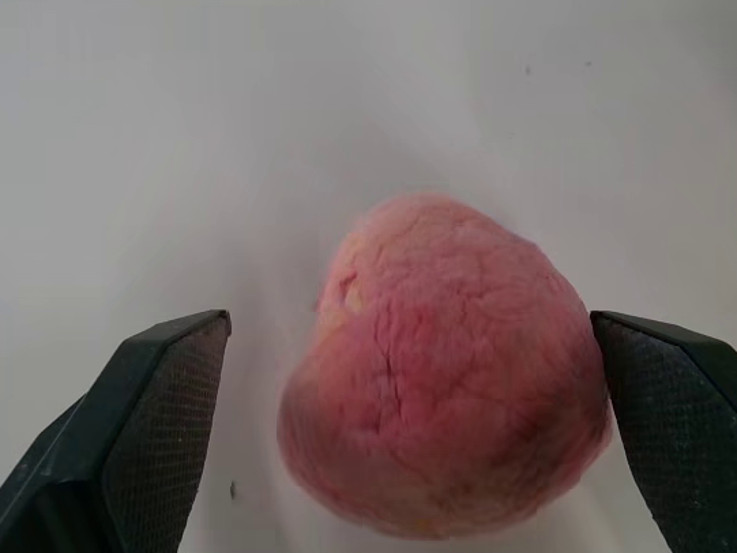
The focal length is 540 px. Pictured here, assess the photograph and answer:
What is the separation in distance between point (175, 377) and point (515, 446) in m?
0.051

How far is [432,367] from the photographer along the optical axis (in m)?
0.078

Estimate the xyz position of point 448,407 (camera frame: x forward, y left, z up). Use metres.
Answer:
(0.077, -0.012, -0.019)

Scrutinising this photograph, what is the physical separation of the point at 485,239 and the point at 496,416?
33 millimetres

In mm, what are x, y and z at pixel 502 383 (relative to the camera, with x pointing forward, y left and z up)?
(79, -20, -16)

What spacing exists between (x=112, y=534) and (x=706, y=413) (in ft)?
0.245

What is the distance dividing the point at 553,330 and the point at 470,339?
1.6 cm

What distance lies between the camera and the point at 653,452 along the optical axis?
3.15 inches

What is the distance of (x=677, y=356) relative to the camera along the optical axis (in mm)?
74

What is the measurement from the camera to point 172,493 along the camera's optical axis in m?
0.074

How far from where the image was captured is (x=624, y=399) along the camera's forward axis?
0.088m

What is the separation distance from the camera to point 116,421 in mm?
62

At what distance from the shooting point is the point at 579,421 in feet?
0.283

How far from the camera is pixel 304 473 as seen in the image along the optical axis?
0.086 meters

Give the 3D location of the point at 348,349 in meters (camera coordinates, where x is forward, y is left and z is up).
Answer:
(0.084, 0.003, -0.011)

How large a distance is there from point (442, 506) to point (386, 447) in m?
0.012

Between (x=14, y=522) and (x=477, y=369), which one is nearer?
(x=14, y=522)

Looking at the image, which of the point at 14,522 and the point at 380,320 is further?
the point at 380,320

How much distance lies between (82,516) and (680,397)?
77mm

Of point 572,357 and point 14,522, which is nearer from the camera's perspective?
point 14,522

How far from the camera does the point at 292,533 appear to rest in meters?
0.099
